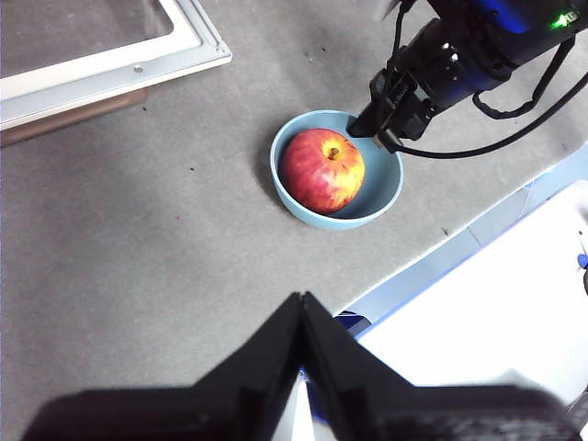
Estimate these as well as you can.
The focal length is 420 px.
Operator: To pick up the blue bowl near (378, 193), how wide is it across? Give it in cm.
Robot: It measures about 11.6 cm.
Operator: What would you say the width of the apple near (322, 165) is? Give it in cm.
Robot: I'd estimate 7.4 cm.
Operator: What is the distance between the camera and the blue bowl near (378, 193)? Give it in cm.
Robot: I'd say 39.6 cm.
